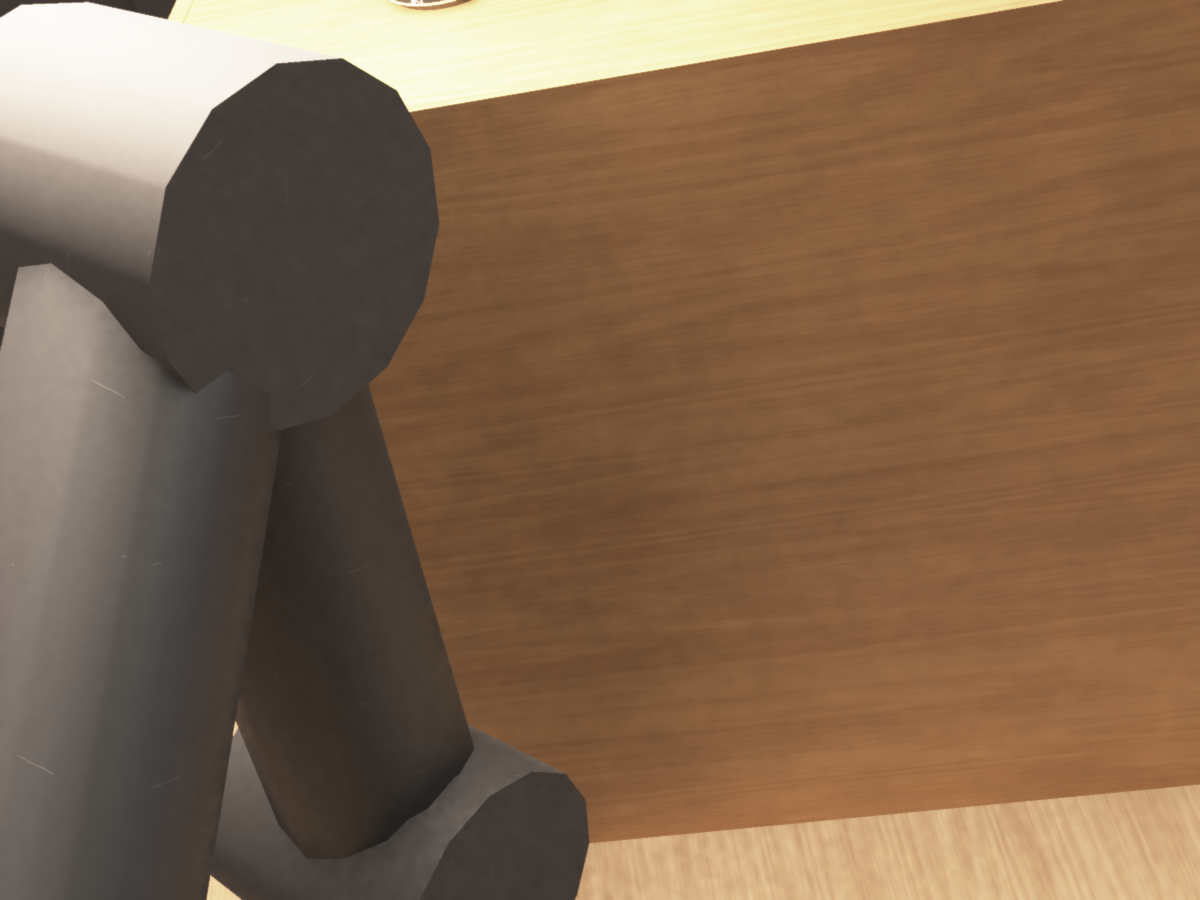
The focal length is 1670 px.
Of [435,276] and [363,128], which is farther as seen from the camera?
[435,276]

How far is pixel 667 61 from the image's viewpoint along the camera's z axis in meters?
0.57

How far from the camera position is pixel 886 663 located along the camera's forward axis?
2.507 feet

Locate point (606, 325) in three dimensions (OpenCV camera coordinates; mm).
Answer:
(2, -48, 638)

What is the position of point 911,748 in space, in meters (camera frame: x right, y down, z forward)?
(0.150, 0.144, 0.805)

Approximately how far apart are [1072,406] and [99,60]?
0.39m

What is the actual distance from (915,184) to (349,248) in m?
0.22

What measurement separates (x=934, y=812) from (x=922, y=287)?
0.33m

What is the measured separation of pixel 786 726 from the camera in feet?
2.61

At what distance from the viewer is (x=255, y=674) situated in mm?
557

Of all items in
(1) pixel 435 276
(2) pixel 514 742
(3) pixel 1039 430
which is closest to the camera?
(1) pixel 435 276

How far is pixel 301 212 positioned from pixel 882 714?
44.1 cm

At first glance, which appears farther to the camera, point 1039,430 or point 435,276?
point 1039,430

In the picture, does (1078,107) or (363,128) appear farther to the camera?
(1078,107)

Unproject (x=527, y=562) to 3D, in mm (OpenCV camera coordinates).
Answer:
(-32, 49, 727)

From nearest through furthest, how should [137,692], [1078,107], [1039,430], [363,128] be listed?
[137,692], [363,128], [1078,107], [1039,430]

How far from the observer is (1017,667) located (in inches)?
30.05

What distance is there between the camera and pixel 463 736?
62.3 centimetres

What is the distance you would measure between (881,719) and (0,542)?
0.47m

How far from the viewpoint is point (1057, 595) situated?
0.73 metres

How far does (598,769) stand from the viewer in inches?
32.43

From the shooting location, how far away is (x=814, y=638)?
75.4cm

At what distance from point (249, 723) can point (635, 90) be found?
0.26 metres
